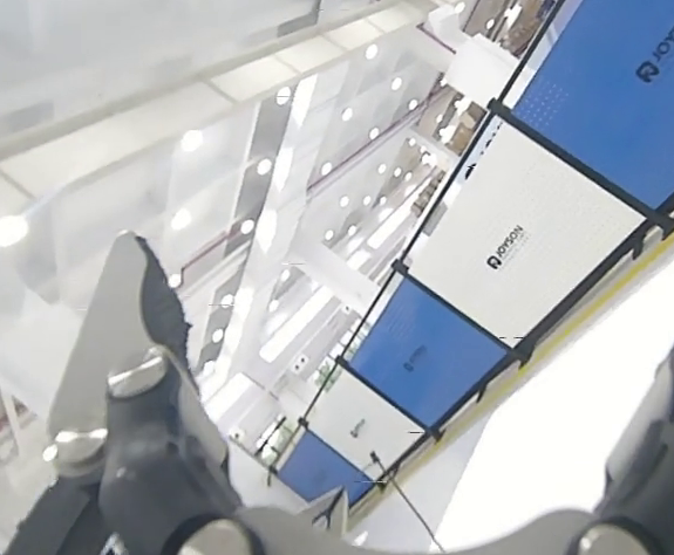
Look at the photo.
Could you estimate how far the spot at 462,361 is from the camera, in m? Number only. 3.529
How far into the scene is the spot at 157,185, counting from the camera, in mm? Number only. 5788
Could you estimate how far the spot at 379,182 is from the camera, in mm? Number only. 6784
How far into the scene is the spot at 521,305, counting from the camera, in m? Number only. 3.027
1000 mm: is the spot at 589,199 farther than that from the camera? Yep.
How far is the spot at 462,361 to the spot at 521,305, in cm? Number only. 67.5
